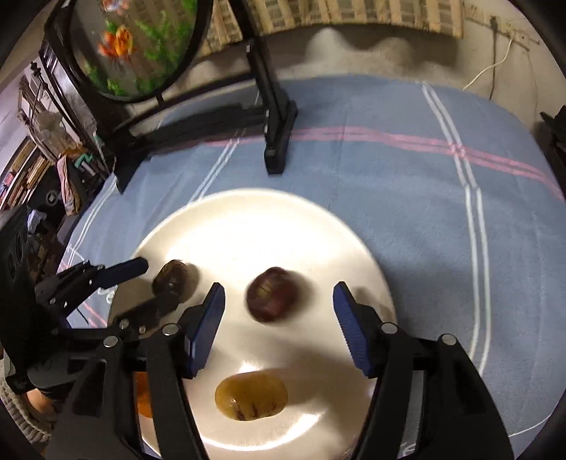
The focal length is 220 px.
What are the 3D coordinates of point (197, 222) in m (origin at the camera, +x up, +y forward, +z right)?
(0.009, 0.208, -0.083)

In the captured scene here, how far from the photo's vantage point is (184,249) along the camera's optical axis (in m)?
0.208

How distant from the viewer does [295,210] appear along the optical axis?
17.3 cm

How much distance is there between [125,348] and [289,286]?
0.115 metres

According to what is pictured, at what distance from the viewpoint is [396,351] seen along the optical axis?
61 millimetres

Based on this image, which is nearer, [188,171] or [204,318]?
[204,318]

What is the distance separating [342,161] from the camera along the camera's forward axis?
8.61 inches

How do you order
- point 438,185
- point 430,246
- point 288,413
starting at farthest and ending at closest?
point 438,185, point 430,246, point 288,413

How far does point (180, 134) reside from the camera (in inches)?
12.18

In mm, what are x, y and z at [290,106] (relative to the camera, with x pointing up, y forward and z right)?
(186, 286, 14)

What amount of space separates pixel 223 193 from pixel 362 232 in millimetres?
132

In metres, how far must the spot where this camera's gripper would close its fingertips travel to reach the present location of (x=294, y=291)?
0.030

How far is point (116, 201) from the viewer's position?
33.5 centimetres

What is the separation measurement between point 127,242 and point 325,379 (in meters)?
0.302

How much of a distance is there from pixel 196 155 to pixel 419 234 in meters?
0.324

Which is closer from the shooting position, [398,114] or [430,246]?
[430,246]

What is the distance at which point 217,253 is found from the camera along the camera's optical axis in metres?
0.201

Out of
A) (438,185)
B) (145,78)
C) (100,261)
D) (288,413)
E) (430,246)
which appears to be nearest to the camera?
(288,413)

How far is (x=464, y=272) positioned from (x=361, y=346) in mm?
123

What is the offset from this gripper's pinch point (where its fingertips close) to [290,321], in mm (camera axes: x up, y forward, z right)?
(-31, 23, 6)

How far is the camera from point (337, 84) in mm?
312

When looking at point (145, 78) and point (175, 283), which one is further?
point (145, 78)

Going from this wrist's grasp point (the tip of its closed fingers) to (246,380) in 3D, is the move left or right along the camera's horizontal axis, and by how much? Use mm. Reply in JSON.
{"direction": "left", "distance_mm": 21}

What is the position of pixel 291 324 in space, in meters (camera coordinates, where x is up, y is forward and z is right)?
(-0.069, 0.151, 0.008)

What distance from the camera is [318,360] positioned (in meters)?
0.131

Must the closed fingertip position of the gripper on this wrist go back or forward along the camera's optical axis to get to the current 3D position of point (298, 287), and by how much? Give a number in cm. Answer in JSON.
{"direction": "forward", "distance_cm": 3.3}

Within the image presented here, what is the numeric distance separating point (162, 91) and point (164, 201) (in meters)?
0.168
